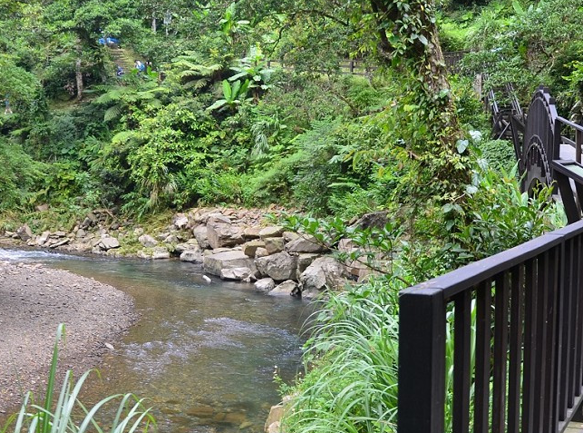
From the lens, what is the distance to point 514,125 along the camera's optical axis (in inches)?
504

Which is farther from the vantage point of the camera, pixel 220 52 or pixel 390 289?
pixel 220 52

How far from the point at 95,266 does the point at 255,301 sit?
629 centimetres

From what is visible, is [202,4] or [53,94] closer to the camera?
[202,4]

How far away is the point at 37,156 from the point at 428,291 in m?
27.8

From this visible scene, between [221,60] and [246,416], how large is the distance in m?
19.2

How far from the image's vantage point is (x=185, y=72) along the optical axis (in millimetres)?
25769

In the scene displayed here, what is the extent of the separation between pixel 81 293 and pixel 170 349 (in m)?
4.35

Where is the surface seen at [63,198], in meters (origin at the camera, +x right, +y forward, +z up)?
(-8.07, 26.03, 0.68)

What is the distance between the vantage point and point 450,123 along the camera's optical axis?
19.1 ft

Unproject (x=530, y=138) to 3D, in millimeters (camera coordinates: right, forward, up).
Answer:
(3379, 9846, 1101)

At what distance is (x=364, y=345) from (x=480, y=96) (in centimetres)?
1490

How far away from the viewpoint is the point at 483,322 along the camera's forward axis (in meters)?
1.90

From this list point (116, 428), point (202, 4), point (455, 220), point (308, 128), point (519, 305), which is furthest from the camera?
point (308, 128)

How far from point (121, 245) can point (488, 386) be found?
21.9 meters

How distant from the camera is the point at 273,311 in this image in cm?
1429

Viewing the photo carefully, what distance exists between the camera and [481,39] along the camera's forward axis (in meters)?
16.8

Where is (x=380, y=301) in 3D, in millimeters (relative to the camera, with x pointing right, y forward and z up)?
(723, 5795, -684)

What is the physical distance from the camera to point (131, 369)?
35.0 feet

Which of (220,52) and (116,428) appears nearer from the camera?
(116,428)

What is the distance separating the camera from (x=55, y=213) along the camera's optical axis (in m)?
25.5

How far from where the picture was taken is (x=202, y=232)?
21.1 metres

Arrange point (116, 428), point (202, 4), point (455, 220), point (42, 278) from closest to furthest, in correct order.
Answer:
point (116, 428), point (455, 220), point (202, 4), point (42, 278)
